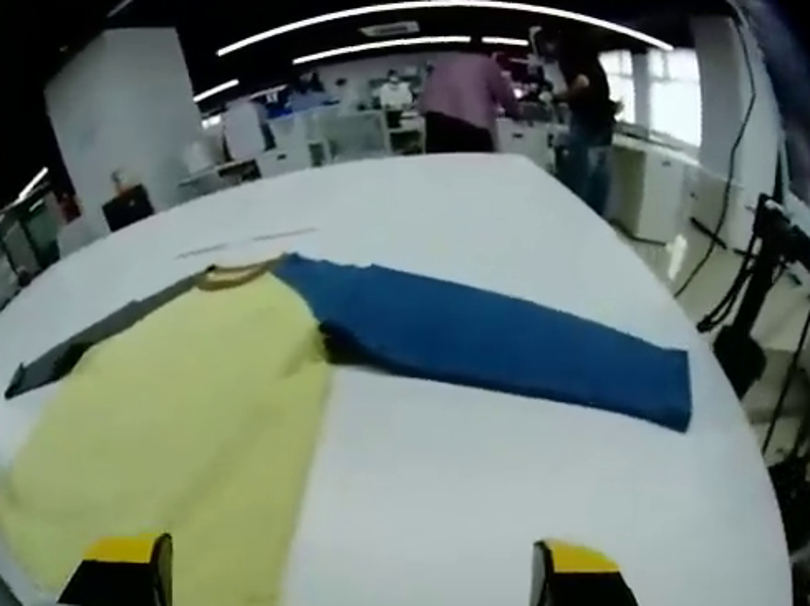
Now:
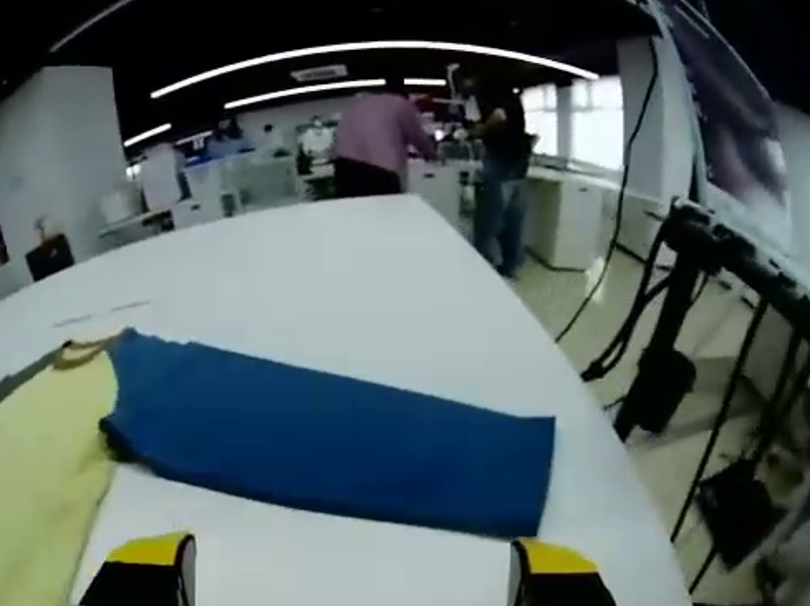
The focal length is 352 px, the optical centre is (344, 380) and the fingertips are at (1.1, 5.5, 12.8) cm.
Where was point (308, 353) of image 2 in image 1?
[475, 280]
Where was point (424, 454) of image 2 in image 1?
[599, 365]
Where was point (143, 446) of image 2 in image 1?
[376, 344]
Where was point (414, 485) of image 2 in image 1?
[598, 386]
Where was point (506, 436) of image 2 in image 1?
[652, 361]
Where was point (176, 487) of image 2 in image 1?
[409, 384]
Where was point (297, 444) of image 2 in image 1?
[502, 348]
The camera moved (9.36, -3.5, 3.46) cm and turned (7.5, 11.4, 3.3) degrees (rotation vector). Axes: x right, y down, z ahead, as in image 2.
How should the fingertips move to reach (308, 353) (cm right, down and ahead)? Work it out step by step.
Match in image 1: (475, 280)
Lens distortion: too large to triangulate
Depth by eye ≈ 30.6 cm
Right of the camera = (x - centre x) * depth / focal length = (308 - 344) * 30.6 / 352 = -3.1 cm
Down from the camera = (y - centre y) * depth / focal length = (353 - 380) * 30.6 / 352 = -2.3 cm
Offset = (right, down, depth) - fingertips = (-3.1, -2.3, 30.6) - (1.1, 5.5, 12.8) = (-4.2, -7.8, 17.8) cm
Between the fingers? no
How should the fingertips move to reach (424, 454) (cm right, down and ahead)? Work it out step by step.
Match in image 1: (599, 365)
Lens distortion: too large to triangulate
Depth by eye ≈ 20.0 cm
Right of the camera ≈ 4.7 cm
Down from the camera ≈ 4.4 cm
Offset = (right, down, depth) - fingertips = (4.7, 4.4, 20.0) - (1.1, 5.5, 12.8) = (3.6, -1.1, 7.2) cm
Between the fingers? no
